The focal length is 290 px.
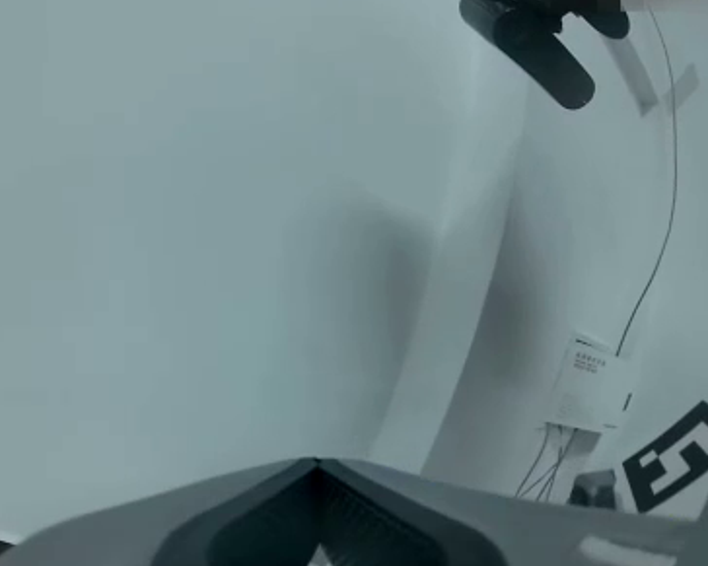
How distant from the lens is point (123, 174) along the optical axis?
27.0cm

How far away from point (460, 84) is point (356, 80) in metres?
0.207

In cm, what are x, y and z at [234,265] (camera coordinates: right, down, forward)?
(-14.7, -2.4, 34.4)

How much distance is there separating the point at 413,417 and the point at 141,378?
407 millimetres

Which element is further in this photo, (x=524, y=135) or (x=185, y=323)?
(x=524, y=135)

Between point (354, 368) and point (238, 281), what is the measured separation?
0.222m

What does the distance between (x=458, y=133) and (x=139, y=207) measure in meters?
0.492

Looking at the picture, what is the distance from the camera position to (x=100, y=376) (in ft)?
0.902

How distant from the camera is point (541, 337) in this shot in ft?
1.709

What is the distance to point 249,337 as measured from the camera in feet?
1.193

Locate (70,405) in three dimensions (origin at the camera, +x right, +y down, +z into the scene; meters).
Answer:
(-0.362, 0.153, 0.255)

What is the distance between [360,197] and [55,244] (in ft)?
1.299

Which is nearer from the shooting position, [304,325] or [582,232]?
[304,325]

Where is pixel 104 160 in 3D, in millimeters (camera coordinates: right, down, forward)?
(-279, -150, 256)

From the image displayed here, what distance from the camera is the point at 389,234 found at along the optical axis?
0.440 metres

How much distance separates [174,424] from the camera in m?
0.324

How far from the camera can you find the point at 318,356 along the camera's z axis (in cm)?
41.3

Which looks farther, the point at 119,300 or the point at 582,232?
the point at 582,232

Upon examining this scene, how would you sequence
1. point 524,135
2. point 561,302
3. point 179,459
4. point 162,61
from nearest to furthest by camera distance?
point 162,61 → point 179,459 → point 524,135 → point 561,302

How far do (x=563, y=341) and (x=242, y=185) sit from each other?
65.4cm

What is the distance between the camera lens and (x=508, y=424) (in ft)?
1.696

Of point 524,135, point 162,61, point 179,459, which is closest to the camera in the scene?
point 162,61

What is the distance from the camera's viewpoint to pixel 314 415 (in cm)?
42.1
